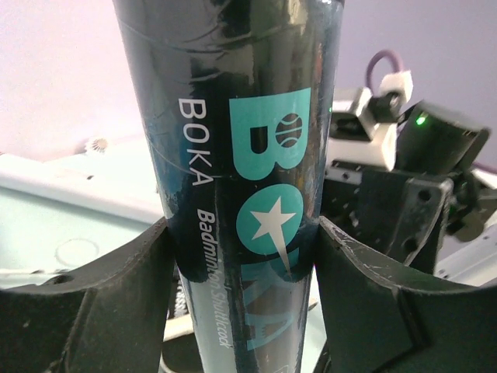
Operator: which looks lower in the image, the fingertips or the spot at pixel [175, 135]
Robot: the fingertips
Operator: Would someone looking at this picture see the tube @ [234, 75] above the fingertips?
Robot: yes
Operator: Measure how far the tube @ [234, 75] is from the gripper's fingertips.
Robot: 3.4 inches
